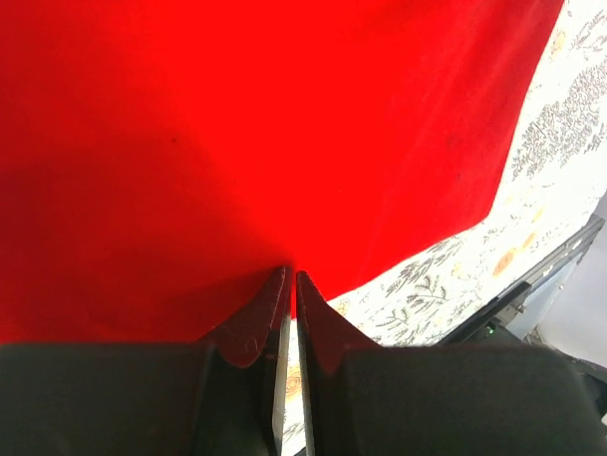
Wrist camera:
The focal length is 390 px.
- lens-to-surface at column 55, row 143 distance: 9.6 cm
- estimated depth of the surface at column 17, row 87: 8.7 cm
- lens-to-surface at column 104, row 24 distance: 9.2 cm
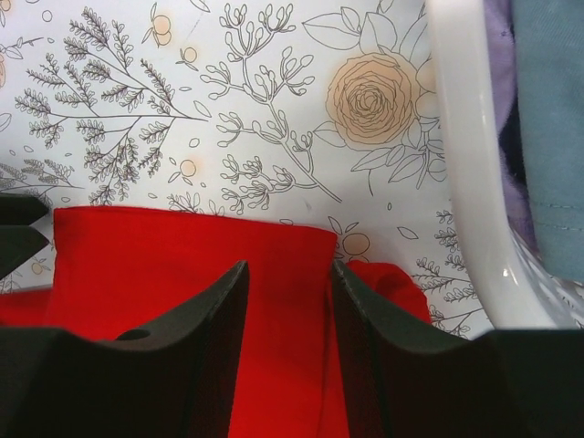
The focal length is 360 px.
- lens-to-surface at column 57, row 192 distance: 21.3 cm
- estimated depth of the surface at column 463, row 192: 7.4 cm
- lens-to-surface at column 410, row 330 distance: 7.7 cm
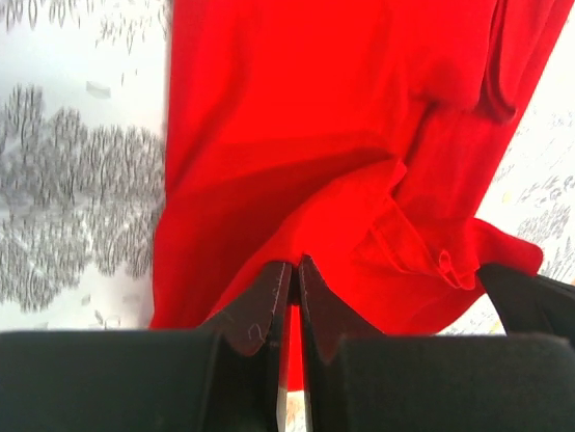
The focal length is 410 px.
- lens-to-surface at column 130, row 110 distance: 15.5 cm
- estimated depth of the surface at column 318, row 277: 11.5 cm
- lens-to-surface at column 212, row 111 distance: 16.8 cm
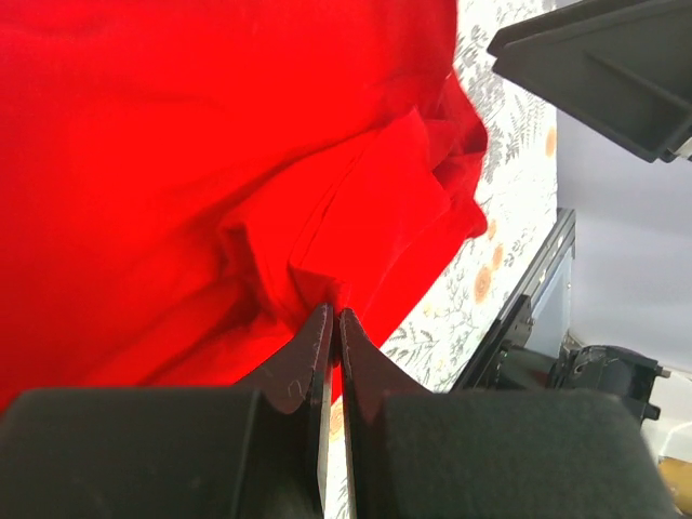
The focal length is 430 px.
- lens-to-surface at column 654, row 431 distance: 35.9 cm
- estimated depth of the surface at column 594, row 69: 17.9 cm
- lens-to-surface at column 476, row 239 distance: 39.5 cm
